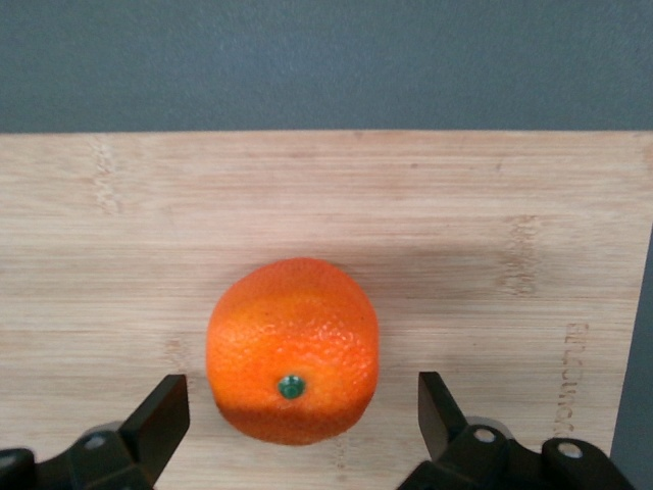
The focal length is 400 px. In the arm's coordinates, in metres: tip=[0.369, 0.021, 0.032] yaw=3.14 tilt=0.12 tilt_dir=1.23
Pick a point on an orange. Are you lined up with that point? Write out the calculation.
Orange: pixel (293, 336)
Spot straight below the gripper: (304, 398)
Error right in the image ≈ 0.000 m
Error up in the image ≈ 0.040 m
Image right, in the arm's axes = (cos(yaw), sin(yaw)) = (cos(3.14), sin(3.14)) = (-1.000, 0.002)
Image up, in the arm's axes = (-sin(yaw), cos(yaw)) = (-0.002, -1.000)
Move = error right × image right + error up × image up = 0.000 × (-1.000, 0.002) + 0.040 × (-0.002, -1.000) = (0.000, -0.040) m
Goal = tip + move = (0.369, 0.021) + (0.000, -0.040) = (0.369, -0.019) m
Length of the move = √(0.000² + (-0.040)²) = 0.040 m
Lined up (within 0.02 m)? 0.040 ≥ 0.02, so no
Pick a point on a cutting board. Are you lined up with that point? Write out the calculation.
Cutting board: pixel (493, 247)
Spot straight below the gripper: (304, 398)
Error right in the image ≈ 0.083 m
Error up in the image ≈ 0.058 m
Image right, in the arm's axes = (cos(yaw), sin(yaw)) = (cos(3.14), sin(3.14)) = (-1.000, 0.002)
Image up, in the arm's axes = (-sin(yaw), cos(yaw)) = (-0.002, -1.000)
Move = error right × image right + error up × image up = 0.083 × (-1.000, 0.002) + 0.058 × (-0.002, -1.000) = (-0.083, -0.058) m
Goal = tip + move = (0.369, 0.021) + (-0.083, -0.058) = (0.286, -0.037) m
Length of the move = √((-0.083)² + (-0.058)²) = 0.101 m
Lined up (within 0.02 m)? 0.101 ≥ 0.02, so no
